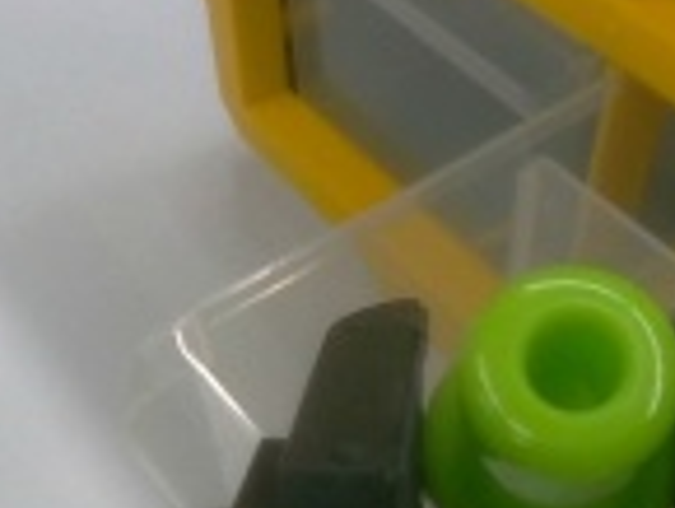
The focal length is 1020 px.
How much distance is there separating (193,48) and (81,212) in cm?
8.3

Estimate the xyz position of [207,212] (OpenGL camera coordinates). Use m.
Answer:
(-0.037, 0.012, -0.308)

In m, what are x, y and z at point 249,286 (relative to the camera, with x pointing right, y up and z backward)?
(-0.012, -0.005, -0.148)

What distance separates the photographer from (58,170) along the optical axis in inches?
12.64

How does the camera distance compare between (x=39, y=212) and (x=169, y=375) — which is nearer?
(x=169, y=375)

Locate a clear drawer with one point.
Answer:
[286, 300]

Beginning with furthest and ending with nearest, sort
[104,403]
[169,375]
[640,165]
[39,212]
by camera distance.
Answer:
[39,212]
[104,403]
[640,165]
[169,375]

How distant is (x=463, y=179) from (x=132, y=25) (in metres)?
0.23

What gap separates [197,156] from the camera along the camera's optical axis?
324mm

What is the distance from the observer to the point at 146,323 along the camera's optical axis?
27.9cm

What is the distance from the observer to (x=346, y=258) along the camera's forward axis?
157 millimetres

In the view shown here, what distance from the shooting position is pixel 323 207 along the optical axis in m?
0.29

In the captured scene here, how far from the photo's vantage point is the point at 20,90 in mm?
348

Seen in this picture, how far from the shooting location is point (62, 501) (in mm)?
243

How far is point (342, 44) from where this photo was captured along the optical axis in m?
0.27

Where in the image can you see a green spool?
[556, 426]

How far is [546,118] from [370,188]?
0.11 m

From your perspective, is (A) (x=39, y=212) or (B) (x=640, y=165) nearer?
(B) (x=640, y=165)

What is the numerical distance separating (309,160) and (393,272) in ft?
0.43
